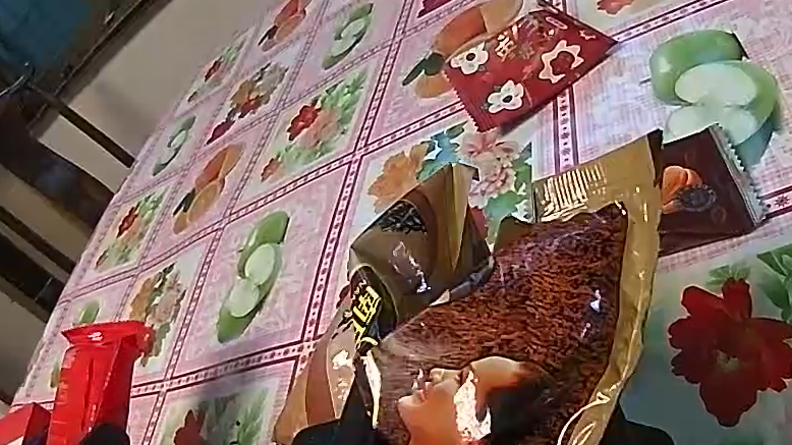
Q: Would swinging the camera left bring the dark maroon packet at pixel (708, 199) closer to the middle of the image?
A: No.
Q: To crop this photo so the dark brown packet at pixel (419, 248) stays in but the dark maroon packet at pixel (708, 199) is cut off, which side should I trim from, right or left?
A: Right.
Q: When painting this scene from back to front, would the dark brown packet at pixel (419, 248) be painted before the dark maroon packet at pixel (708, 199)?
A: No.
